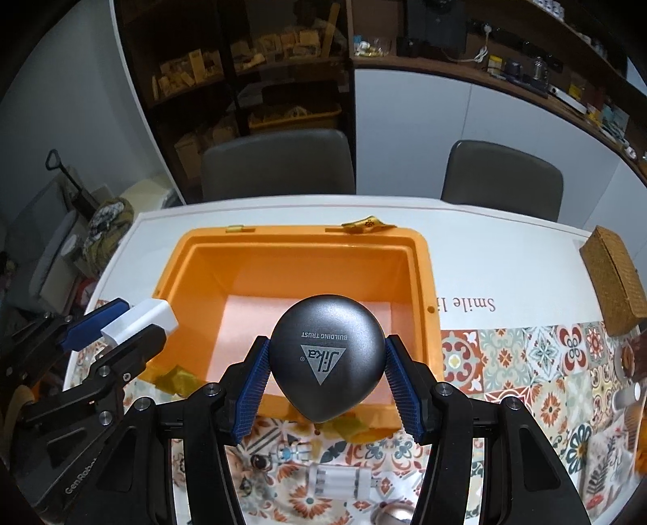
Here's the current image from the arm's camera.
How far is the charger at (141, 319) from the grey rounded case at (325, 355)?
~112 mm
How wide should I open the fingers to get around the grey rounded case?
Just about 54 mm.
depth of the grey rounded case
Its depth is about 102 mm.
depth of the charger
The depth is 118 mm.
